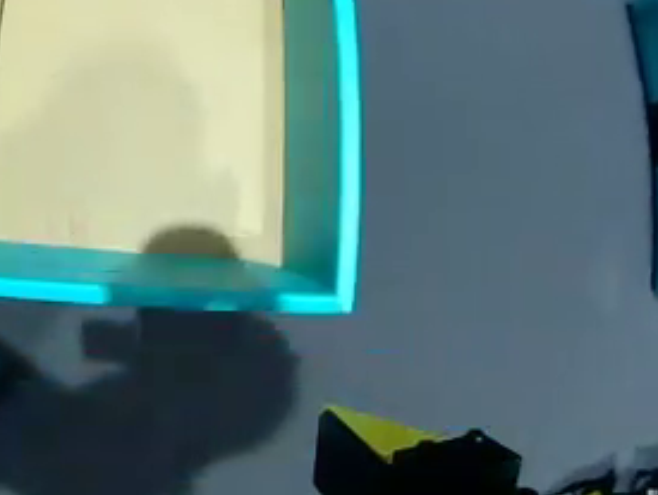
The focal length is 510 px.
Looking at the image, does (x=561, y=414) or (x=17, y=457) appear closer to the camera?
(x=17, y=457)

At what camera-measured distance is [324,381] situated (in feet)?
1.19

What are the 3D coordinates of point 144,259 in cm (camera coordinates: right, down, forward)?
(-10.9, 0.7, 28.6)

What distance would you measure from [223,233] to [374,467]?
26.3cm

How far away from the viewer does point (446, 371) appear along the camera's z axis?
38.8 cm

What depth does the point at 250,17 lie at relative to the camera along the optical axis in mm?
336

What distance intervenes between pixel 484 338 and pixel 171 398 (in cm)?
24.8

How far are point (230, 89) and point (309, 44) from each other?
0.09 metres

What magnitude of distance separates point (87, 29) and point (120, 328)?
215mm

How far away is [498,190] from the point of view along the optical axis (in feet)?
1.30

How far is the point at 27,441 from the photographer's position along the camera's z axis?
0.999 feet

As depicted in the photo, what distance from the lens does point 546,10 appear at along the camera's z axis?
0.42m

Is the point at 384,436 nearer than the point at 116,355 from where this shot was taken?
Yes

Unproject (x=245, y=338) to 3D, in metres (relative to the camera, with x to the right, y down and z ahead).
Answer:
(-0.057, 0.063, 0.345)

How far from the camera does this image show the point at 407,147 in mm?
375

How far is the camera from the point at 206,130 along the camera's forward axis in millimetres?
329

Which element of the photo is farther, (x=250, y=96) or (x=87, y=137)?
(x=250, y=96)

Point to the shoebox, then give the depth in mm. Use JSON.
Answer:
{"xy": [317, 68], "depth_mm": 254}
